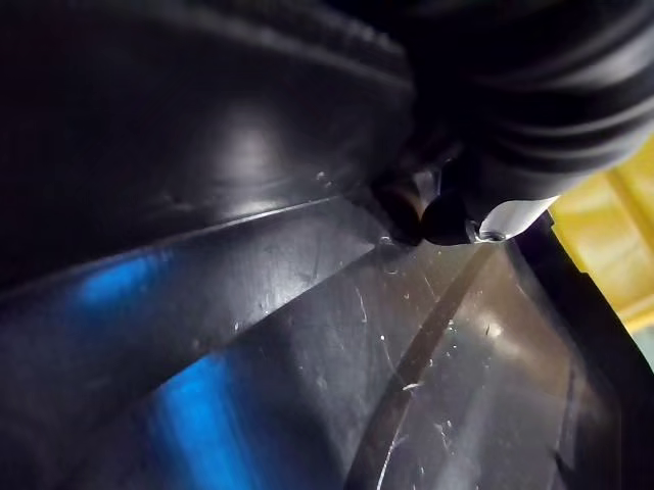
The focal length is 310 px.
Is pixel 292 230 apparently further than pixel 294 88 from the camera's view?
Yes

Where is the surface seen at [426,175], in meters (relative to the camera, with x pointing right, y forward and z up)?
(0.043, 0.144, 0.037)

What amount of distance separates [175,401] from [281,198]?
2.44 inches

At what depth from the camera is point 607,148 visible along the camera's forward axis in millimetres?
68

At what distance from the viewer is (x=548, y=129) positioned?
6.9cm

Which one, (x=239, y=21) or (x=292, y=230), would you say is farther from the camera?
(x=292, y=230)

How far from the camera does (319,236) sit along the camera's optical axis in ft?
0.37

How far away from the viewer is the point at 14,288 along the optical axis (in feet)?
0.19

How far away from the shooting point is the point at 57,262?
63mm

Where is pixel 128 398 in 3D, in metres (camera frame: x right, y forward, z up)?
(-0.041, 0.062, -0.029)

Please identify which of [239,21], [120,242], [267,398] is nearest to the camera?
[239,21]

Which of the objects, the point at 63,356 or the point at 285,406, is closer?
the point at 63,356

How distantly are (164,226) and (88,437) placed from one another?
4.5 centimetres

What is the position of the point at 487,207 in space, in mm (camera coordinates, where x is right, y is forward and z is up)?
(51, 103, 16)

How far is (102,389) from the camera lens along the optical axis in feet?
0.20

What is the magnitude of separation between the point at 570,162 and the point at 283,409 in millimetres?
109

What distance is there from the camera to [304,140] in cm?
8.1

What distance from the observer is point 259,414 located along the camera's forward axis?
0.328 ft

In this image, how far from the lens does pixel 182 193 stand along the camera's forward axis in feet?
0.24

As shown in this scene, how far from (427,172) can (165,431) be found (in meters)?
0.12

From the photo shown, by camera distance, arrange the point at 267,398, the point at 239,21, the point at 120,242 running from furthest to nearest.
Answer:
the point at 267,398 → the point at 120,242 → the point at 239,21

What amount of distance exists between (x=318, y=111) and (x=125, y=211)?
50 mm
